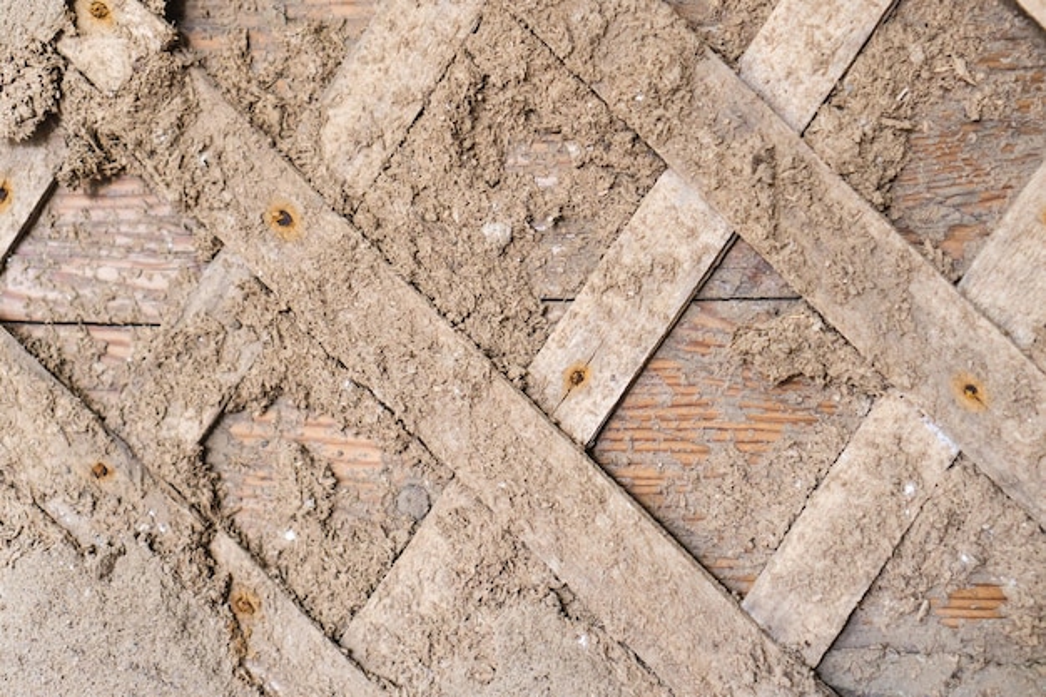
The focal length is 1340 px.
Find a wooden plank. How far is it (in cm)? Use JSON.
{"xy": [468, 413], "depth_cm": 42.9}
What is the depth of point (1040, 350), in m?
0.414
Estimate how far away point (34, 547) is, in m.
0.446
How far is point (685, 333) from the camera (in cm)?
43.2
